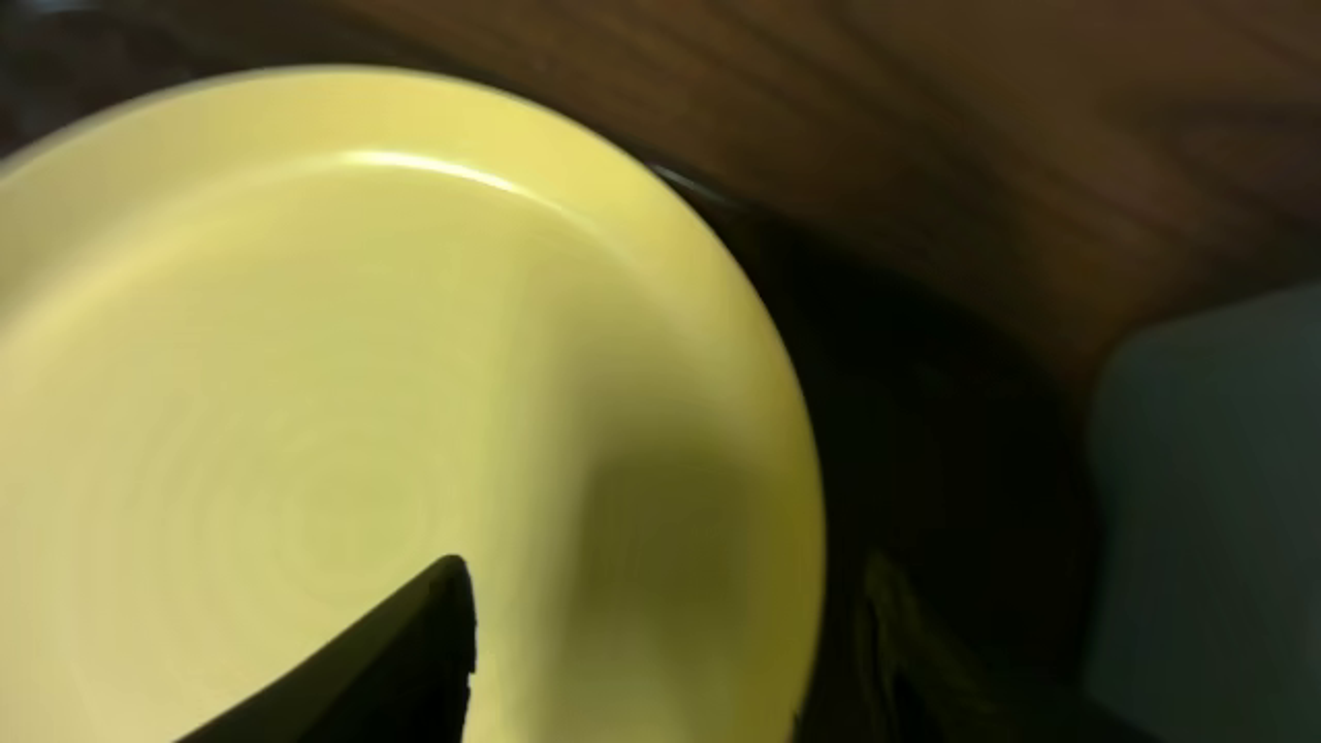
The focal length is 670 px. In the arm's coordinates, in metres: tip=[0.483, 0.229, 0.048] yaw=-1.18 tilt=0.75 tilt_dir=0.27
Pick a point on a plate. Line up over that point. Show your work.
Plate: pixel (310, 413)
Spot straight below the gripper: (629, 605)
Error right in the picture: about -0.069 m
Error up in the picture: about 0.038 m
Picture right, in the arm's axes = (cos(yaw), sin(yaw)) = (cos(-1.18), sin(-1.18)) = (0.381, -0.925)
Picture up, in the arm's axes = (-sin(yaw), cos(yaw)) = (0.925, 0.381)
Move = error right * picture right + error up * picture up = -0.069 * (0.381, -0.925) + 0.038 * (0.925, 0.381) = (0.009, 0.078) m
Goal = tip + move = (0.483, 0.229) + (0.009, 0.078) = (0.492, 0.307) m
Distance to move = sqrt(0.009^2 + 0.078^2) = 0.079 m
Lined up already (within 0.02 m)? 0.079 >= 0.02, so no
